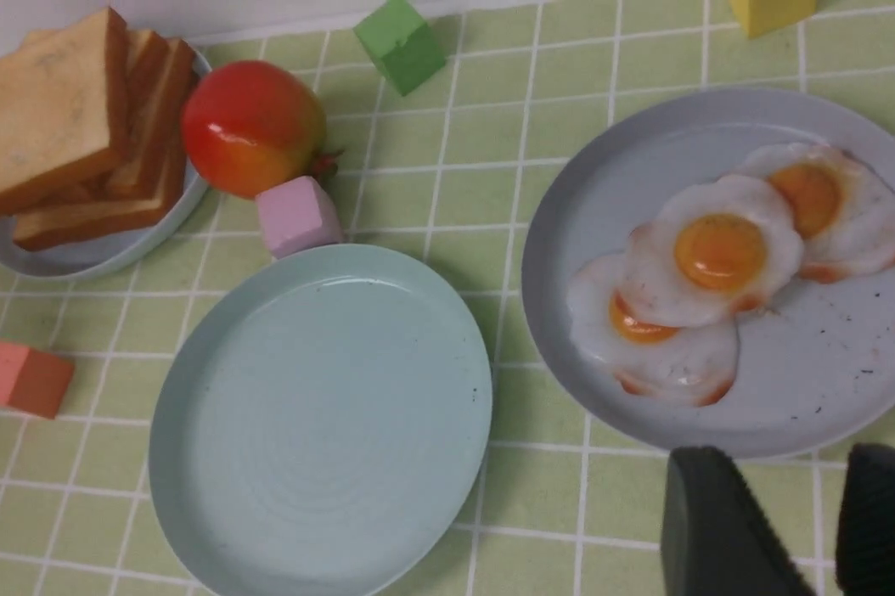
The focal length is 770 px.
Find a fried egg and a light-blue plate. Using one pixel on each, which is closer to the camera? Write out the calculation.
Fried egg: pixel (852, 223), depth ≈ 34.8 cm
Light-blue plate: pixel (320, 434), depth ≈ 39.7 cm
Comparison: 34.8 < 39.7
Answer: fried egg
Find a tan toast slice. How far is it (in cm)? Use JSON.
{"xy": [41, 137], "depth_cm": 45.2}
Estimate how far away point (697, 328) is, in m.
0.353
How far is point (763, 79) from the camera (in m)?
0.402
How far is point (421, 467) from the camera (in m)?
0.372
